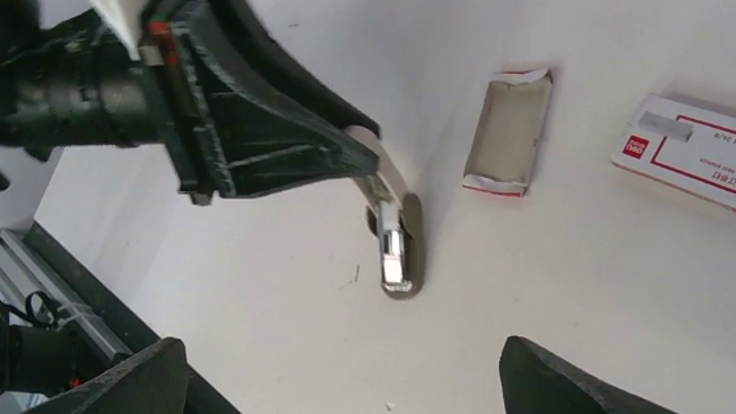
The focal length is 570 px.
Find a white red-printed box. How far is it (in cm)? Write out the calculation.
Pixel: (703, 150)
Edge pixels: (686, 191), (716, 112)
Apparent size = √((716 - 686)² + (191 - 112)²) = 85 px
Physical size ≈ 4.0 cm
Distance = focal length × physical size / apparent size = 570 × 4.0 / 85 = 26.8 cm
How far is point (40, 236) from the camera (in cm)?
70.0
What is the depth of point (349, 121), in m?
0.31
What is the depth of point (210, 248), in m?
0.49
